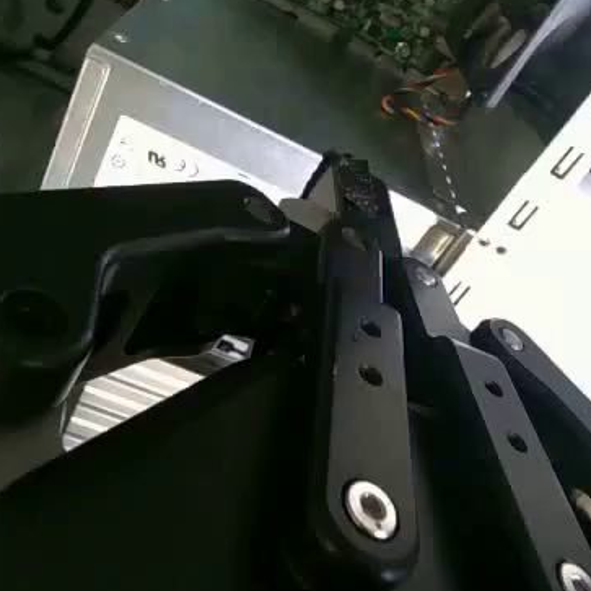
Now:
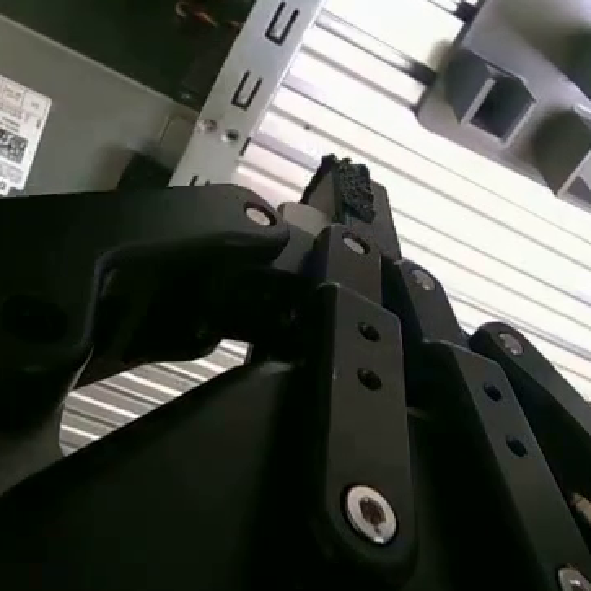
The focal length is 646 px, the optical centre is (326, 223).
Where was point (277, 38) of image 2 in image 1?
[560, 174]
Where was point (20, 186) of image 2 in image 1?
hidden
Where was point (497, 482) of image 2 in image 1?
on the gripper
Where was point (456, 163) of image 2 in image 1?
[586, 220]
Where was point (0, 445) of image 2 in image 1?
on the gripper
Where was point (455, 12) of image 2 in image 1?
out of view
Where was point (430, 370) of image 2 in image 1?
on the gripper
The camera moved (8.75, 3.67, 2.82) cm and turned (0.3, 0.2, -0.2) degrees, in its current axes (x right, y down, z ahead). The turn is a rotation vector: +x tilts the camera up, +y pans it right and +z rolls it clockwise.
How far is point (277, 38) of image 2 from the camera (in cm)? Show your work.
In image 1: (560, 174)
Lens distortion: small
Corrected for the turn = (560, 174) rotated by (-0.3, -0.2, 0.2) degrees = (558, 178)
Parallax in x = 558 - 277 = 281 px
Pixels from centre = 558 - 326 = 232 px
Depth = (focal length * move right - pixels from centre * move ahead) / parallax = (646 * 8.75 - 232 * 2.82) / 281 = (5652.5 - 654.24) / 281 = 4998.26 / 281 = 17.8 cm
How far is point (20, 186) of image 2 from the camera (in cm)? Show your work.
In image 1: hidden, so can't triangulate
Depth by eye: about 22.0 cm
